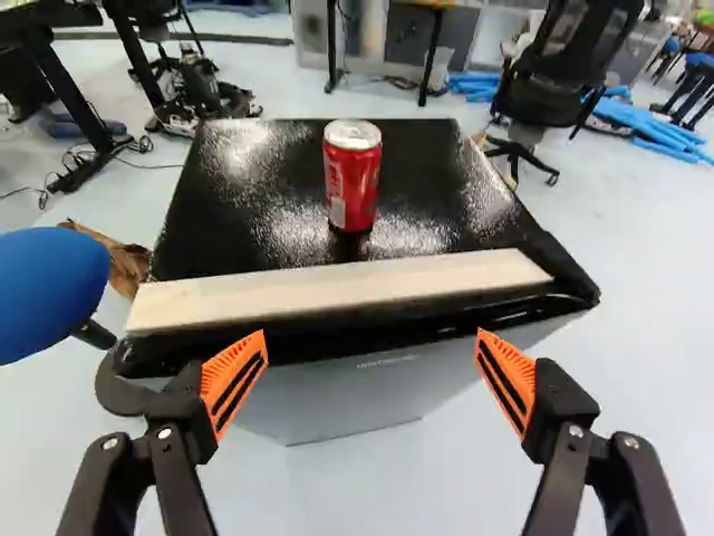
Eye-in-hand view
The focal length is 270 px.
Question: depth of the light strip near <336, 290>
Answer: 10.8 inches.

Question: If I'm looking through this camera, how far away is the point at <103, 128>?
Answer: 59.3 inches.

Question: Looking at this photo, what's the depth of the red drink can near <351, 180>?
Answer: 10.8 inches.

